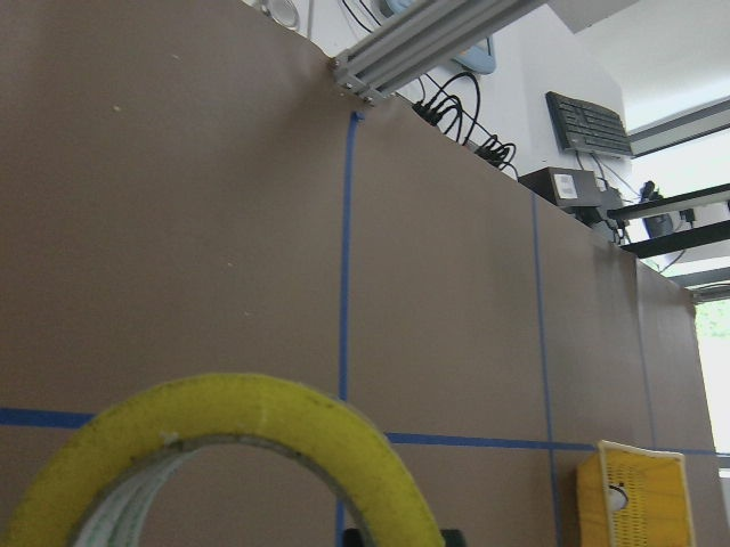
I need the actual distance from the spot at pixel (445, 401) to the spot at pixel (448, 144), not the on-screen one.
[a] 0.360 m [b] 0.182 m
a
Depth of the spot at pixel (251, 313) from the viewer?
[a] 0.919 m [b] 0.487 m
b
closer one? the spot at pixel (145, 324) / the spot at pixel (445, 401)
[a] the spot at pixel (445, 401) [b] the spot at pixel (145, 324)
b
